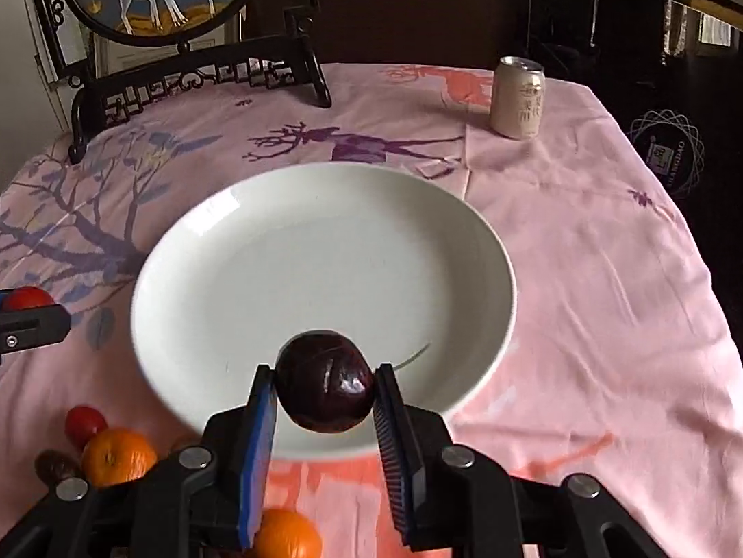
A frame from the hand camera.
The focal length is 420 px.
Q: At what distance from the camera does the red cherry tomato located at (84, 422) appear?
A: 21.5 centimetres.
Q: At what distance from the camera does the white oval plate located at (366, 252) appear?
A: 32.2 centimetres.
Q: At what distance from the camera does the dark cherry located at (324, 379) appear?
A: 10.9 centimetres.
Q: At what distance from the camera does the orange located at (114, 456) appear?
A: 19.0 centimetres.
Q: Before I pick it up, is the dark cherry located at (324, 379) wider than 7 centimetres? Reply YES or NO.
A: NO.
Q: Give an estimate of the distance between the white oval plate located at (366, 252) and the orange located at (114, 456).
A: 22.6 centimetres.
